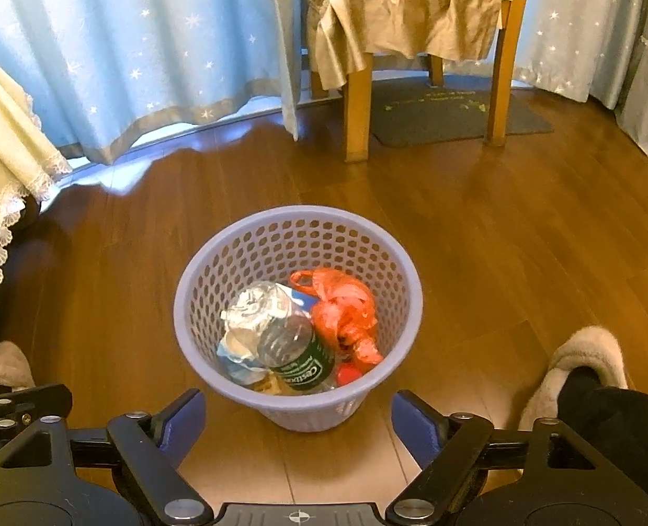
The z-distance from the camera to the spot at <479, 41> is 25.2 in.
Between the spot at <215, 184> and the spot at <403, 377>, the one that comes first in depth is the spot at <403, 377>.
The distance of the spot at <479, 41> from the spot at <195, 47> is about 24.4 in.
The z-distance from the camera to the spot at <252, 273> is 19.0 in.
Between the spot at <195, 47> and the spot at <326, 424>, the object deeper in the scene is the spot at <195, 47>.
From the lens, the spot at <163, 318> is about 23.8 in away.
